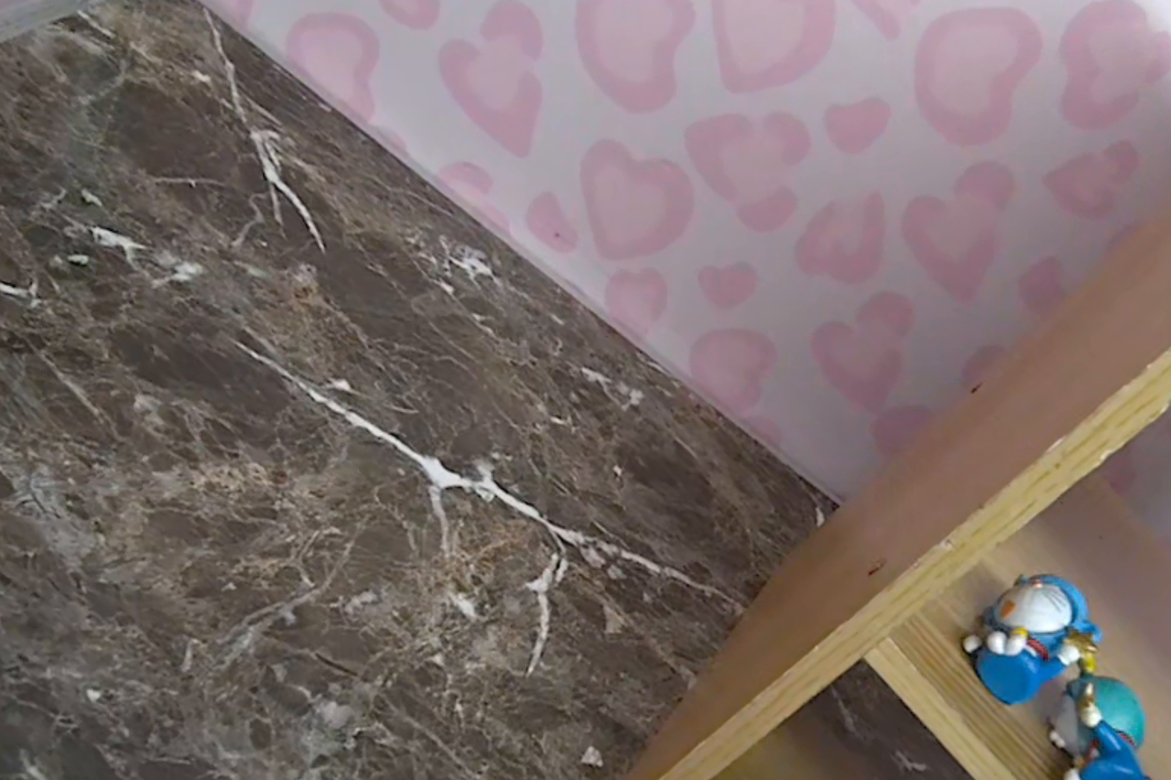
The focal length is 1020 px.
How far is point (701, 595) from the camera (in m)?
0.55
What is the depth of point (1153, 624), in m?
0.46
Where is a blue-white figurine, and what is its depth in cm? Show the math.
Location: (1031, 639)
Edge pixels: (977, 674), (1082, 598)
Span in the image = sqrt((1082 - 977)^2 + (674 - 598)^2) = 130 px
Real span ≈ 4.4 cm
Depth = focal length * real span / span in the image = 1020 * 4.4 / 130 = 34.5 cm
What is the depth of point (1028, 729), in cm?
33.3
